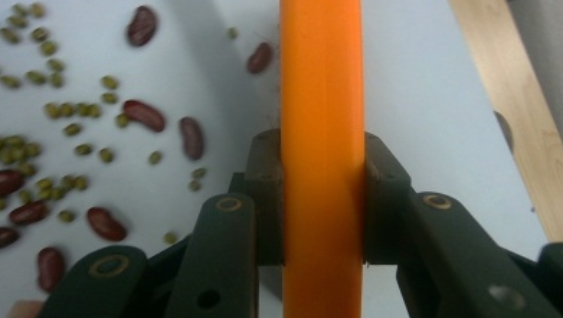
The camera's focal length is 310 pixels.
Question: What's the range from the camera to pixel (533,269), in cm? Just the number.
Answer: 5.7

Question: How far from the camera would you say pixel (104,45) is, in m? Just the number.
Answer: 0.125

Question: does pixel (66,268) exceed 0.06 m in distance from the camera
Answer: yes

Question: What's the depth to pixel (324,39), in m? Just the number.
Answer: 0.069

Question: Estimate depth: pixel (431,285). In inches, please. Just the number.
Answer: 2.3

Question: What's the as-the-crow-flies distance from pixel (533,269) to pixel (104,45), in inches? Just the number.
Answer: 5.9

